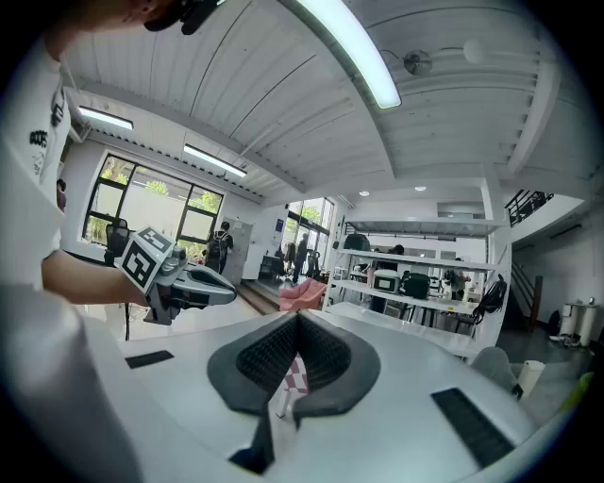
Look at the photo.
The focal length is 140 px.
- the spot at pixel x=266, y=152 depth from viewpoint (feet): 7.4
- the spot at pixel x=362, y=254-to-spot at pixel x=265, y=281 depth gap (feet): 8.7
- camera depth of the spot at pixel x=337, y=209 (feet): 21.2
- the spot at pixel x=270, y=307 distance from viewpoint (feet): 8.9
- the spot at pixel x=177, y=191 distance from viewpoint (feet): 9.9
- Distance (the spot at pixel x=412, y=218, the spot at pixel x=337, y=209) (feet): 17.5
